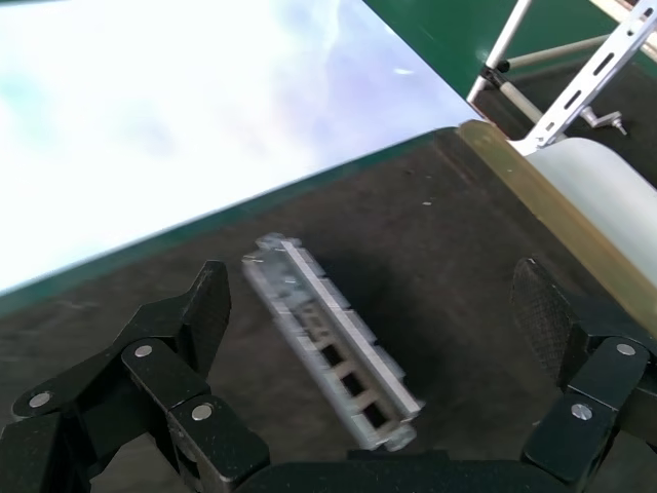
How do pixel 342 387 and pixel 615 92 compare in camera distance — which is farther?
pixel 615 92

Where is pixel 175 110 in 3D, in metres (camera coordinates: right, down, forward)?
(-0.138, -0.123, 0.408)

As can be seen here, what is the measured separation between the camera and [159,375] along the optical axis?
0.315 ft

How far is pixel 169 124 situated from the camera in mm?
397

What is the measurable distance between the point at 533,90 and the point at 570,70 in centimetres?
18.0

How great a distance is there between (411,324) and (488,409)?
7.1 centimetres

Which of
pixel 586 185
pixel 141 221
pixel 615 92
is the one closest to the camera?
pixel 141 221

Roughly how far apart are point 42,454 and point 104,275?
0.214m

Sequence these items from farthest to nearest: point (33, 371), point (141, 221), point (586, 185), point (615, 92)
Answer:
point (615, 92)
point (586, 185)
point (141, 221)
point (33, 371)

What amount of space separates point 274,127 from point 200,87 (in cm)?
7.9

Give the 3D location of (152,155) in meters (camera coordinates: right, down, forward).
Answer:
(-0.146, -0.075, 0.375)

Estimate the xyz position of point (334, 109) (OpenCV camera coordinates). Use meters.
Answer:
(0.006, -0.144, 0.473)

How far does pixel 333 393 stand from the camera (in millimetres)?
248

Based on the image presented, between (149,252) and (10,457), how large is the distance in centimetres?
22.1

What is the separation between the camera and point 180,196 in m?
0.364

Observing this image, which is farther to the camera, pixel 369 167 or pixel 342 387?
pixel 369 167

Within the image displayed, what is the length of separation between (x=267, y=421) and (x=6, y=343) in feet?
0.478

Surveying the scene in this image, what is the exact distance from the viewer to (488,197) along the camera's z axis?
37.6 centimetres

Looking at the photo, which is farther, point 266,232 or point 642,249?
point 642,249

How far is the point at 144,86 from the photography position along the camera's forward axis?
1.352ft

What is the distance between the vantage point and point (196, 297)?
5.11 inches

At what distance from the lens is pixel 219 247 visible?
11.82 inches

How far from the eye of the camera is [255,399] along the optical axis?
25.1cm
